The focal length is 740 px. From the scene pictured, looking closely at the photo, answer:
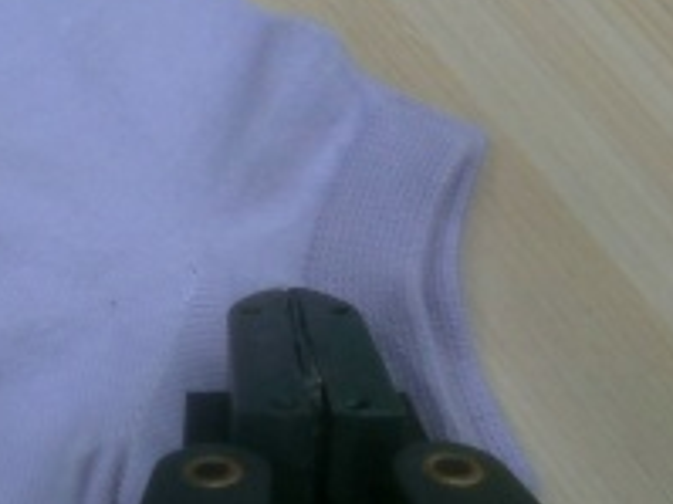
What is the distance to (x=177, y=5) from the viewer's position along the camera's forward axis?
12.7cm

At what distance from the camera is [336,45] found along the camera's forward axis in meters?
0.142

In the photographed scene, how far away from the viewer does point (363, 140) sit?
11.8 centimetres

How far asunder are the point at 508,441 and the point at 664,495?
2.7cm

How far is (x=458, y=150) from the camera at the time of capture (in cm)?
13.7

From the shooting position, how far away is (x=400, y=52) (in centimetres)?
14.8

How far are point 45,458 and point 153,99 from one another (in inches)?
2.27

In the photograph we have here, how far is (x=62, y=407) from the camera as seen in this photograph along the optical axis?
3.54 inches

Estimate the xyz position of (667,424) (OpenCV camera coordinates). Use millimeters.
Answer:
(53, 28, 127)

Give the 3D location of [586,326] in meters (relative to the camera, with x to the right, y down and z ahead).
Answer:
(0.042, 0.013, 0.132)

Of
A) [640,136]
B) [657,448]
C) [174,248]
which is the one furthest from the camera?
[640,136]

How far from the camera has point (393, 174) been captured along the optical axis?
114 mm

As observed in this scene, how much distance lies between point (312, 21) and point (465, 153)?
3.9 centimetres

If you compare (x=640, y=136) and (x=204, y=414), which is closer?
(x=204, y=414)

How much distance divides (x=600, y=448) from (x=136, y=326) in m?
0.077

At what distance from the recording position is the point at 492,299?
13.0 centimetres

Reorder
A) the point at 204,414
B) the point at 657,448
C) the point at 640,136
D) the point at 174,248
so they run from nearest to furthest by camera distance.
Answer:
the point at 204,414
the point at 174,248
the point at 657,448
the point at 640,136

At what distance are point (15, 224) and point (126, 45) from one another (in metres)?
0.039

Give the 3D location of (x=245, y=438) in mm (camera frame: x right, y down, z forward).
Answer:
(-9, 19, 74)

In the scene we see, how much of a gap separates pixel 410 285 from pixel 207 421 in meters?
0.037

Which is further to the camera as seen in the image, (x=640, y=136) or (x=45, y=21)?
(x=640, y=136)

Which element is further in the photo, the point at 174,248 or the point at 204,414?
the point at 174,248

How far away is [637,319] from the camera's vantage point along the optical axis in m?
0.134
